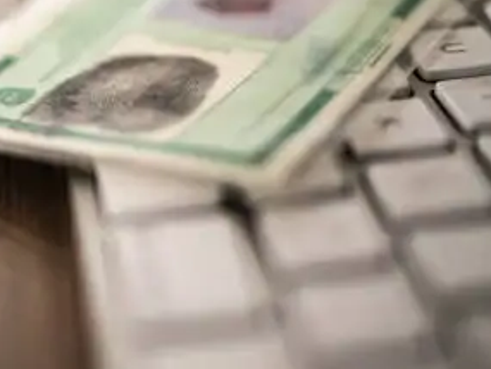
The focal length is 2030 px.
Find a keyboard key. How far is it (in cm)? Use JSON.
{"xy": [188, 271], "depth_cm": 26.2}
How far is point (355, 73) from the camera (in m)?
0.302
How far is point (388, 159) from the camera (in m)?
0.281
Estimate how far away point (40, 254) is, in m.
0.278
